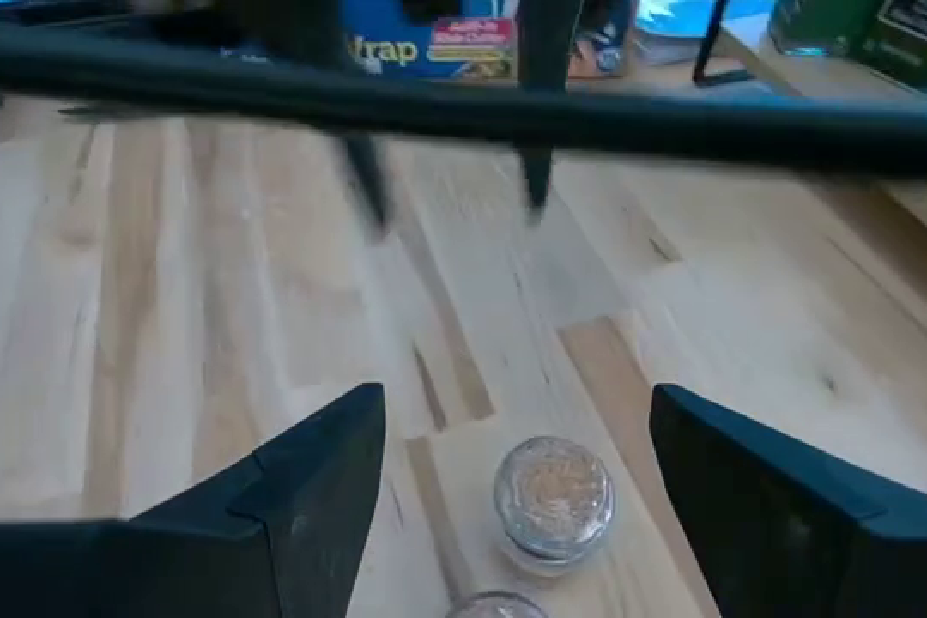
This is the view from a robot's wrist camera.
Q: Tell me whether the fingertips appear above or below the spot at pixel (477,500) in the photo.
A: above
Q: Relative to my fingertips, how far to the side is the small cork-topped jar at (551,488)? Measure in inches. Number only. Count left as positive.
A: -0.9
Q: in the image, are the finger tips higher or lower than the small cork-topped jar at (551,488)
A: higher
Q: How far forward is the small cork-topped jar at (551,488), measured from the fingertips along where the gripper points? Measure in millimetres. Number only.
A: 86
